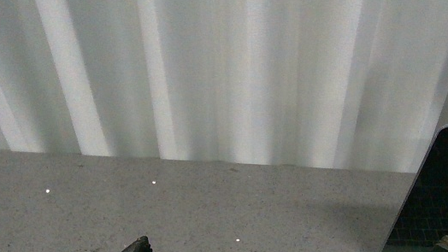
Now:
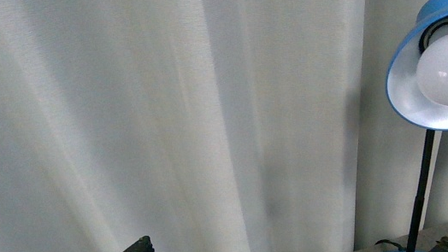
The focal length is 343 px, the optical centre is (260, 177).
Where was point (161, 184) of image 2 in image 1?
[293, 52]
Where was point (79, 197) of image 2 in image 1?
[237, 40]
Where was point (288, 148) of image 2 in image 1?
[397, 54]
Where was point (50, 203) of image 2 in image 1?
[214, 41]
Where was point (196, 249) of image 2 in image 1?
[296, 120]
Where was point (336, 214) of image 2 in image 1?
[416, 129]
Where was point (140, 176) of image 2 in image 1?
[282, 39]
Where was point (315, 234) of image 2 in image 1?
[392, 144]
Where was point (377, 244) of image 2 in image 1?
hidden
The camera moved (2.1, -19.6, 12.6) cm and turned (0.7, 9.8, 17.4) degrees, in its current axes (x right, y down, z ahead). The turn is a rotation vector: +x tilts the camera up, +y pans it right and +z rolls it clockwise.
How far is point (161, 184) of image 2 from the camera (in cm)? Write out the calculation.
Same point in image 1: (293, 52)
Lens distortion: small
Without the rotation = (293, 52) rotated by (-0.7, -9.8, -17.4) degrees = (197, 60)
Parallax in y = 60 - 184 = -124 px
Pixels from centre = 60 - 177 = -117 px
Depth = (focal length · move down - pixels from centre · move ahead) / parallax = (343 · (-19.6) - (-117) · 12.6) / (-124) = (-6722.8 - (-1474.2)) / (-124) = -5248.6 / (-124) = 42.3 cm
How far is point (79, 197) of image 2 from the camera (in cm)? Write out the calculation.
Same point in image 1: (237, 40)
Lens distortion: small
Without the rotation = (237, 40) rotated by (-0.7, -9.8, -17.4) degrees = (137, 62)
Parallax in y = 62 - 197 = -135 px
Pixels from centre = 62 - 177 = -115 px
Depth = (focal length · move down - pixels from centre · move ahead) / parallax = (343 · (-19.6) - (-115) · 12.6) / (-135) = (-6722.8 - (-1449)) / (-135) = -5273.8 / (-135) = 39.1 cm
